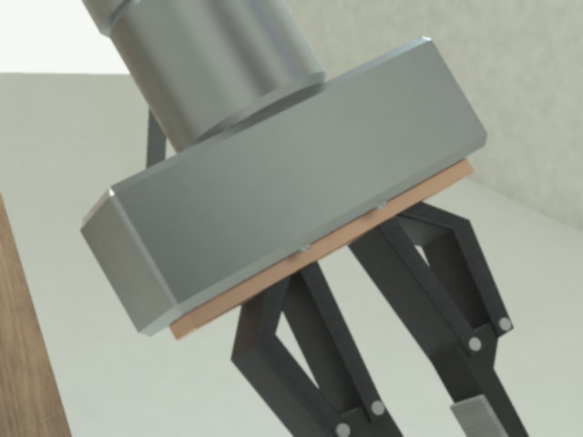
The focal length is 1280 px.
<question>the depth at point 575,221?
(A) 216 cm
(B) 434 cm</question>
<answer>B</answer>
<question>What's the distance from my viewpoint to point 143,86?
(A) 89 cm
(B) 44 cm
(C) 22 cm</question>
<answer>B</answer>
<question>Depth check: is point 385,316 in front of point 118,172 from the camera's point of view?
(A) No
(B) Yes</question>
<answer>B</answer>
